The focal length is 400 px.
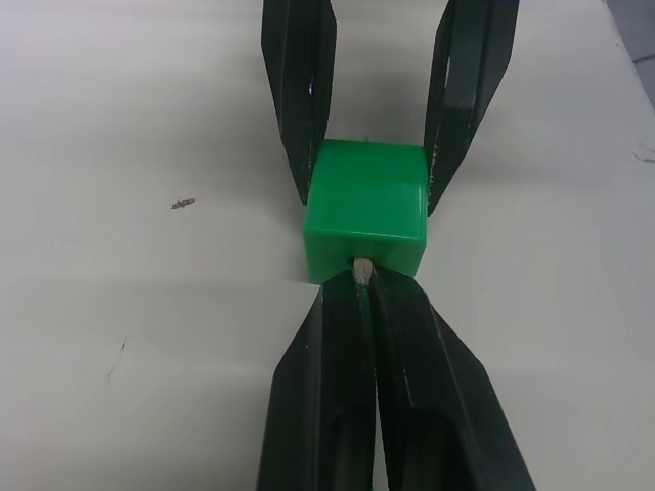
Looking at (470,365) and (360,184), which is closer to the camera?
(470,365)

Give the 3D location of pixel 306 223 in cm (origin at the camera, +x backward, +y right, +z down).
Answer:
(-9.7, -0.5, -0.5)

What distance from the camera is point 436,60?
0.104m

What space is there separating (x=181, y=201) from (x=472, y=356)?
95 millimetres

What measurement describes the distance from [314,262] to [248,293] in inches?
0.81

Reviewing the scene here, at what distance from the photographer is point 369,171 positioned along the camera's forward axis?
10.1 cm

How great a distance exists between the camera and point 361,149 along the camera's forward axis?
4.22 inches

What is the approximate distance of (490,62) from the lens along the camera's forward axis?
0.094m

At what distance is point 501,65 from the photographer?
98mm

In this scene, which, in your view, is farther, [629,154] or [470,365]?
[629,154]

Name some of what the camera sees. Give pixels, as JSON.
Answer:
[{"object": "thin green lace", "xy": [360, 292]}]

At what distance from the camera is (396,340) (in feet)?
0.218

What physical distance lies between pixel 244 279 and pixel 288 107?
0.153 ft

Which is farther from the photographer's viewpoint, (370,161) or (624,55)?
(624,55)

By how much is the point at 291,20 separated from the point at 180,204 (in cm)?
6.1

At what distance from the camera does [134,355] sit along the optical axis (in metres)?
0.100

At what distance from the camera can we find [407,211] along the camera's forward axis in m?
0.093

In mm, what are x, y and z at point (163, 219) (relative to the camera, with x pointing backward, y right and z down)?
(-120, -49, -8)
